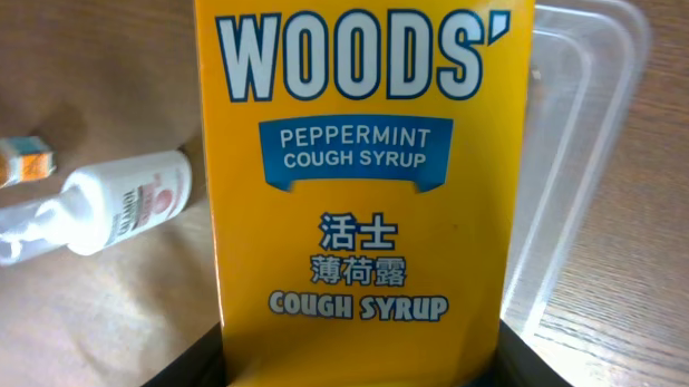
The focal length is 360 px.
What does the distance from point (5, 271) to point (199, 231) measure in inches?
10.32

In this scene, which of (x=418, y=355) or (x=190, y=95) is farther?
(x=190, y=95)

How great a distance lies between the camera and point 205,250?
331 mm

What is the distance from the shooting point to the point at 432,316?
65 mm

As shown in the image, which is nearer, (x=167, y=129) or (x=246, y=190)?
(x=246, y=190)

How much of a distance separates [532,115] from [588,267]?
0.384 ft

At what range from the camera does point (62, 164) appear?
0.347 meters

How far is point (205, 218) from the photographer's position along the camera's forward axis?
32.3cm

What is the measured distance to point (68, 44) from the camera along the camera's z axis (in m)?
0.315

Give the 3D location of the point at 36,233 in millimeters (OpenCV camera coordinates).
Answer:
(-174, 23, 200)

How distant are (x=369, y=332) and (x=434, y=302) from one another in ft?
0.042

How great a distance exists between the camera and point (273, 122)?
0.061 m

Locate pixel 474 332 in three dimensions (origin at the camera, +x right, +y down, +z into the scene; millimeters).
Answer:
(24, 26, 68)

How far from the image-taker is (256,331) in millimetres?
69

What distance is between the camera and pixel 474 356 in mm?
69

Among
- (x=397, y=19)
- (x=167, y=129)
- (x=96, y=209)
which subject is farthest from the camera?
(x=167, y=129)

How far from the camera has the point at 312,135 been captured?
0.060 m

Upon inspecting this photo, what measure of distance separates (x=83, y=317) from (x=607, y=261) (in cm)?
49.5

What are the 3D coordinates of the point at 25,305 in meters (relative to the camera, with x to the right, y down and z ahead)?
(-0.362, 0.126, 0.401)

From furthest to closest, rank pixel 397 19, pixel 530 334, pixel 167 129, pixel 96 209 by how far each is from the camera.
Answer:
pixel 167 129 > pixel 530 334 > pixel 96 209 > pixel 397 19

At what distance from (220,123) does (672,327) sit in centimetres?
33.8

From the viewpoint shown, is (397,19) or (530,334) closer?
(397,19)
